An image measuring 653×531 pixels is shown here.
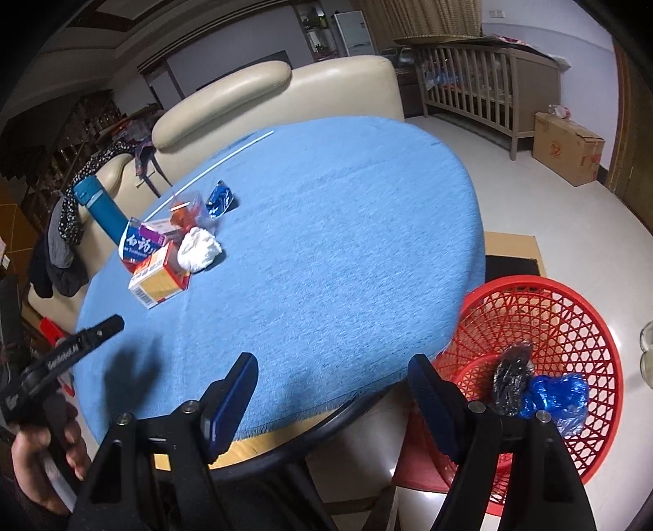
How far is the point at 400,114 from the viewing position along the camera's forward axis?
78.0 cm

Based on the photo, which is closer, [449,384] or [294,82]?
[449,384]

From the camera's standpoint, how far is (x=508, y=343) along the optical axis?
0.894ft

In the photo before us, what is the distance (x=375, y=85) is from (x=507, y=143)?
57.62 inches

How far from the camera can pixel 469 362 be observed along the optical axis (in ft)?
0.94

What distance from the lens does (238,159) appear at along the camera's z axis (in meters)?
0.58

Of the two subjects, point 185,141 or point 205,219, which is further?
point 185,141

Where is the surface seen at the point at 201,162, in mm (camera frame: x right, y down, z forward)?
(-458, -444, 727)

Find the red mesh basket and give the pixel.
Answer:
(571, 311)

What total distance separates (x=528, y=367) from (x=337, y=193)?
33.8 cm

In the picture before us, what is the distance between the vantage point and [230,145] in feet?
2.31

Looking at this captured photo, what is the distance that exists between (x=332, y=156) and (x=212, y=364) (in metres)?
0.37

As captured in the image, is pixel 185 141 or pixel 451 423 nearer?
pixel 451 423

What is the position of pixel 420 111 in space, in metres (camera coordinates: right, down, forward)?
(0.968, -1.884, 2.077)

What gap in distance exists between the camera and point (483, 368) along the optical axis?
28.1 centimetres

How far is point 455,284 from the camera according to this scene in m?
0.19

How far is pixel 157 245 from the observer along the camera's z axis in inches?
11.57

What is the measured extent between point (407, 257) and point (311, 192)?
0.604 feet
